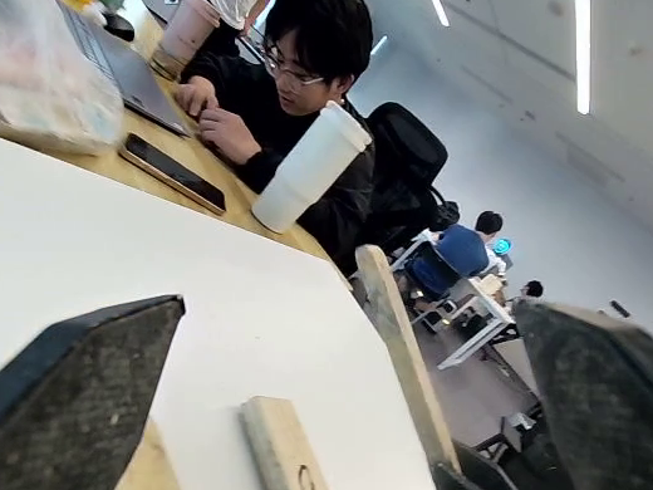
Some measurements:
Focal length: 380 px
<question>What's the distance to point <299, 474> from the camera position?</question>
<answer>239 mm</answer>
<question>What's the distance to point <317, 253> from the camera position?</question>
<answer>718 mm</answer>
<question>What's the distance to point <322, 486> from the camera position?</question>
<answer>243 mm</answer>
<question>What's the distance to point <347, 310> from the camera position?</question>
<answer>582 mm</answer>
